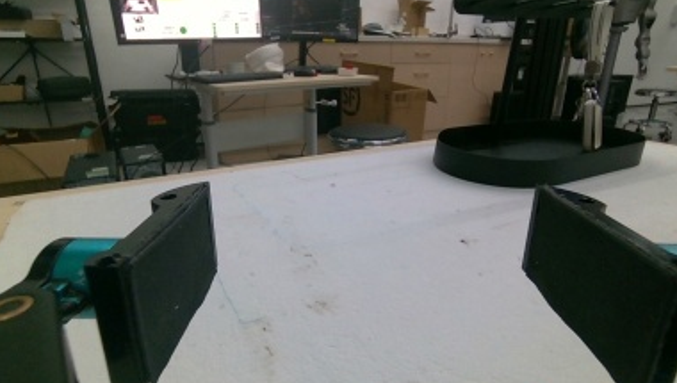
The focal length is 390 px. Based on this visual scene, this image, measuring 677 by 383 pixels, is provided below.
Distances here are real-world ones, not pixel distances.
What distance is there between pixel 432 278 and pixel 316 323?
0.292 feet

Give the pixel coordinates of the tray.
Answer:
[538,154]

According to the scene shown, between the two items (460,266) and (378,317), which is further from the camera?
(460,266)

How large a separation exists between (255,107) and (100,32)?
133.6cm

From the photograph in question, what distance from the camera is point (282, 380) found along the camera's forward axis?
0.571ft

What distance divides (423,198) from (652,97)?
11.784 feet

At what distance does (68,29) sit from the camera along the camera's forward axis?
2.444 meters

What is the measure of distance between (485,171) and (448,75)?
2.629 m

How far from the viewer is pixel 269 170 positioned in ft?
1.633

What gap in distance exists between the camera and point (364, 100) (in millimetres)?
2355

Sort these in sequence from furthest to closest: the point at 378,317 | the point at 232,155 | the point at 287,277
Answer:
the point at 232,155 > the point at 287,277 > the point at 378,317

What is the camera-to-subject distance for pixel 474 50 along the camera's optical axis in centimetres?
289.4

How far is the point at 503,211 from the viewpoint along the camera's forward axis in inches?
14.99

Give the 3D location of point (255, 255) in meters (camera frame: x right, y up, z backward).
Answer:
(-0.061, -0.047, -0.283)

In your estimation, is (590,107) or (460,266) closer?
(460,266)

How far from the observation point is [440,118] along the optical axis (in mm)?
2934

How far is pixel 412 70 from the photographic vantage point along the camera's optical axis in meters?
2.713

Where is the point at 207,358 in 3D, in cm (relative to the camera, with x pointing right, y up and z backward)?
(-6.3, -8.1, -18.5)
